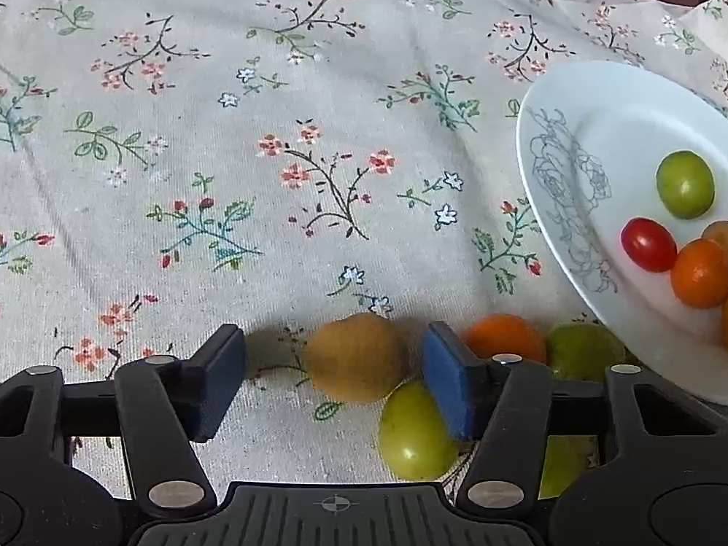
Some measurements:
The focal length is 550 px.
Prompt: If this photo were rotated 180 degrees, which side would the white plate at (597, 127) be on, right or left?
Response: Left.

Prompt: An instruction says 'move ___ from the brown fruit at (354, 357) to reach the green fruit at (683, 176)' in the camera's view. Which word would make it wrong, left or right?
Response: Left.

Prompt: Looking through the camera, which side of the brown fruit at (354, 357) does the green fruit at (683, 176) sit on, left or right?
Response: Right.

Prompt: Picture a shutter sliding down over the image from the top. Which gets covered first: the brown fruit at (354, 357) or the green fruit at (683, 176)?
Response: The green fruit.

